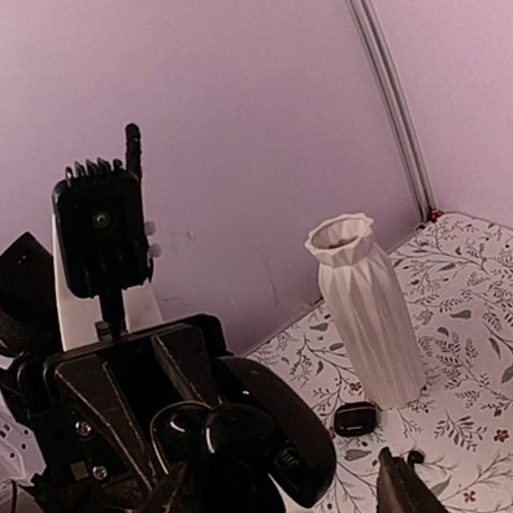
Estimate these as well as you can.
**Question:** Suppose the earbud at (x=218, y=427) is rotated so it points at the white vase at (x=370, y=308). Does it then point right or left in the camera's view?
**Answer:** Right.

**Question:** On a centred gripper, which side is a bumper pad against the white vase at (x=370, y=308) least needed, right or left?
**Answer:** Left.

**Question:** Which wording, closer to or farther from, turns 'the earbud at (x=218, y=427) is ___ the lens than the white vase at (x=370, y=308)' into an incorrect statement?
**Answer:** Farther from.

